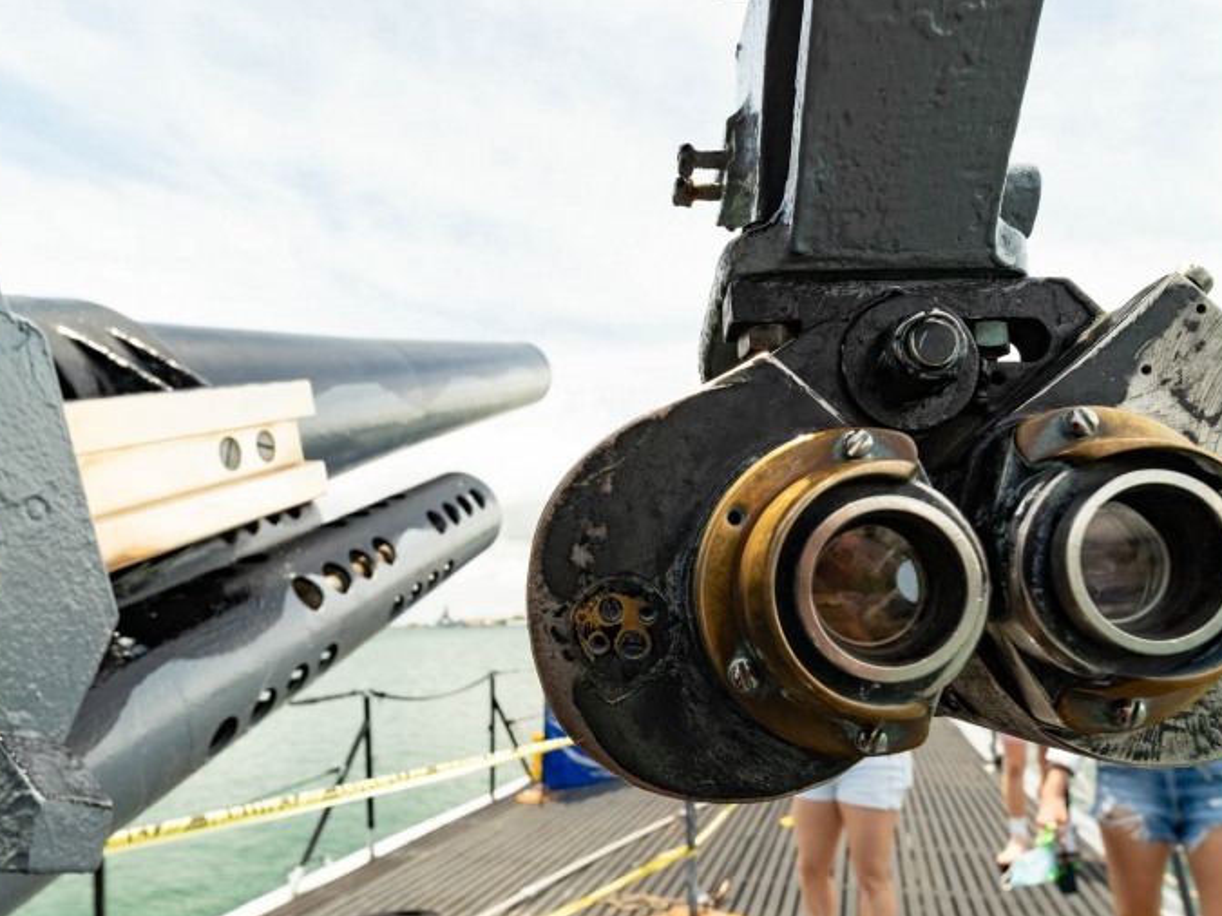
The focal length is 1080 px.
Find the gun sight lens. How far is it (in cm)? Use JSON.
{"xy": [1154, 563], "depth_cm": 27.3}
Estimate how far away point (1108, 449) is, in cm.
26.7
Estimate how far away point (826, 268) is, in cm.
29.2
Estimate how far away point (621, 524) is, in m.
0.28
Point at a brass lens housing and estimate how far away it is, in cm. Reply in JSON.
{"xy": [840, 591], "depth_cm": 26.8}
